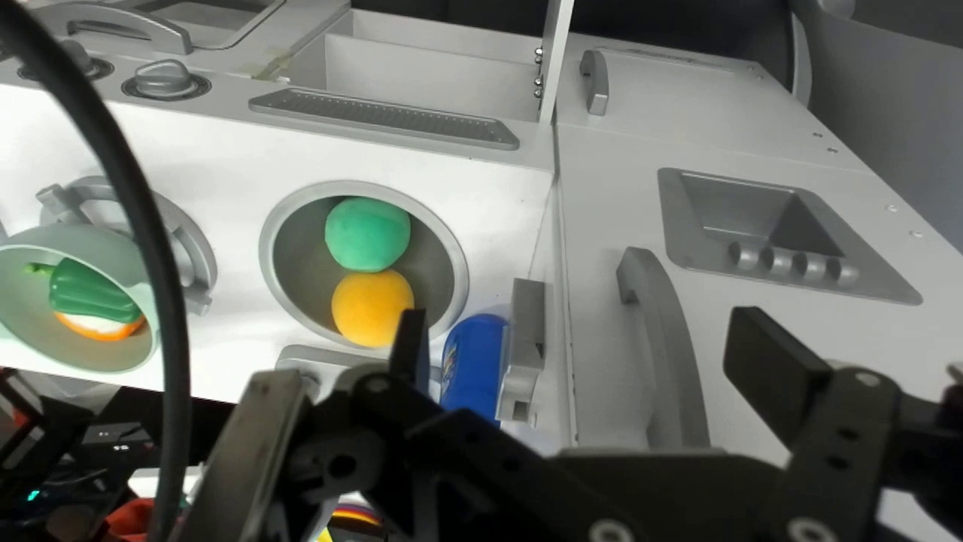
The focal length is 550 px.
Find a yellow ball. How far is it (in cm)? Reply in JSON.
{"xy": [372, 305], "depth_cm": 42.9}
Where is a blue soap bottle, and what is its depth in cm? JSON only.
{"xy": [475, 361], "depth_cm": 38.1}
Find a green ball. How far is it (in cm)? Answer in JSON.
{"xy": [369, 235], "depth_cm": 41.5}
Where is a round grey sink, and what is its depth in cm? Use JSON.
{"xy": [435, 259], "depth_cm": 42.4}
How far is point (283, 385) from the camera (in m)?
0.113
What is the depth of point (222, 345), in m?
0.484
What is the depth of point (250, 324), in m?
0.466
